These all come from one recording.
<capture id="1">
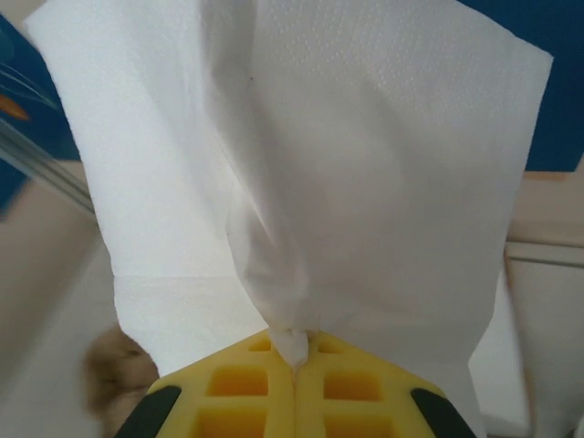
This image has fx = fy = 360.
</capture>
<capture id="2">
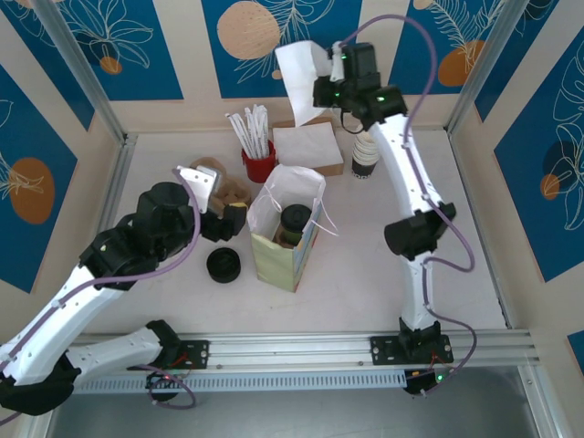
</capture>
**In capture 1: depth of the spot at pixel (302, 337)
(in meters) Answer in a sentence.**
Along the camera's viewing axis, the spot at pixel (302, 337) is 0.082 meters out.

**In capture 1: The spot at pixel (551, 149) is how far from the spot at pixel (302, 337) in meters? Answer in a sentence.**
A straight line from the spot at pixel (302, 337) to the spot at pixel (551, 149) would be 0.343 meters long.

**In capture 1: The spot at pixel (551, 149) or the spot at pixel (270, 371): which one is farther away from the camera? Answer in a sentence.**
Between the spot at pixel (270, 371) and the spot at pixel (551, 149), the one that lies farther from the camera is the spot at pixel (551, 149).

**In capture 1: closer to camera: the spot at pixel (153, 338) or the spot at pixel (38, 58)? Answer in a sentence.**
The nearer to the camera, of the spot at pixel (153, 338) and the spot at pixel (38, 58), is the spot at pixel (153, 338).

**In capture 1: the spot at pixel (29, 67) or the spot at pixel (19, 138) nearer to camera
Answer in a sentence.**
Between the spot at pixel (19, 138) and the spot at pixel (29, 67), the nearer to the camera turns out to be the spot at pixel (29, 67).

